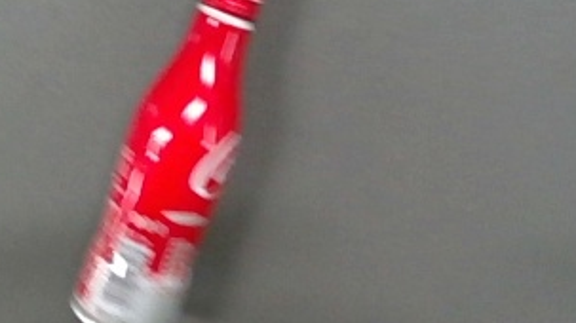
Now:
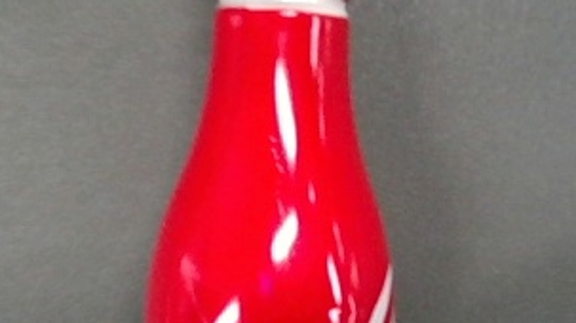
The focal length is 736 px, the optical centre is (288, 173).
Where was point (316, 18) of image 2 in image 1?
[235, 28]
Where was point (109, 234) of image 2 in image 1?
[127, 85]
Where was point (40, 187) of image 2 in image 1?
[103, 54]
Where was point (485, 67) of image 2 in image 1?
[316, 66]
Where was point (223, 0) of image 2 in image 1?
[202, 6]
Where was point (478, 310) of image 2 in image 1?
[280, 173]
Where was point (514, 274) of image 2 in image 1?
[301, 162]
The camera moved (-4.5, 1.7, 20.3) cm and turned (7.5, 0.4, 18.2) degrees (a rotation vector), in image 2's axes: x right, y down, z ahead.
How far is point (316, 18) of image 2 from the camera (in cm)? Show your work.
Same point in image 1: (235, 28)
Lens distortion: small
With the camera's turn undone = (235, 28) rotated by (-7.5, -0.4, -18.2) degrees = (204, 149)
Parallax in y = 149 - 18 = 131 px
Pixels from centre = 149 - 173 = -24 px
Depth = (focal length × move down - pixels from centre × move ahead) / parallax = (736 × 1.7 - (-24) × 20.3) / 131 = (1251.2 - (-487.2)) / 131 = 1738.4 / 131 = 13.3 cm
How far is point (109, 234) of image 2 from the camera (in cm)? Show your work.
Same point in image 1: (127, 85)
Lens distortion: small
With the camera's turn undone = (127, 85) rotated by (-7.5, -0.4, -18.2) degrees = (118, 235)
Parallax in x = 118 - 109 = 9 px, too small to triangulate
Estimated depth ≈ 17.8 cm
